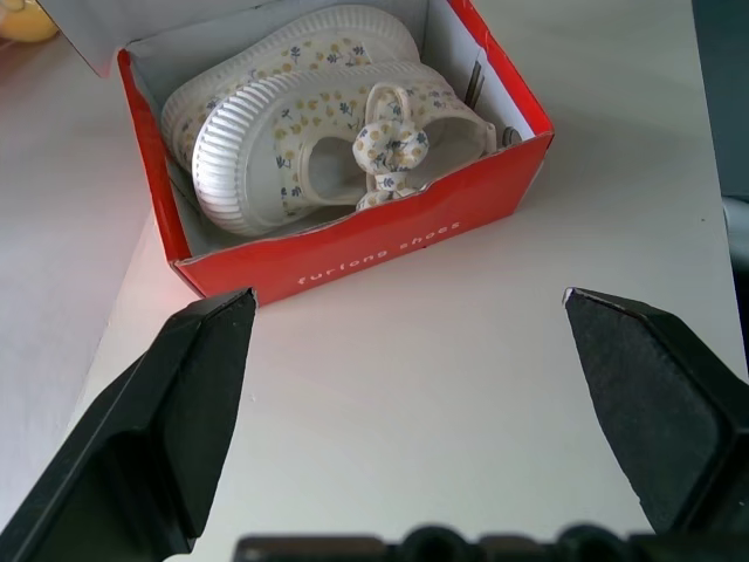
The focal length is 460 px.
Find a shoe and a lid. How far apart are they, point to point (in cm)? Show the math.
Shoe: at (282, 146), depth ≈ 21.8 cm
Lid: at (102, 26), depth ≈ 22.1 cm
Offset in the image plane ≈ 10.8 cm
Depth offset = 22.1 - 21.8 = 0.3 cm
Straight-line distance = √(offset in the image plane² + depth offset²) = √(10.8² + 0.3²) = 10.8 cm
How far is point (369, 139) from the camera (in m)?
0.217
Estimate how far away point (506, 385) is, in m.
0.241
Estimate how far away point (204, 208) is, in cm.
22.4
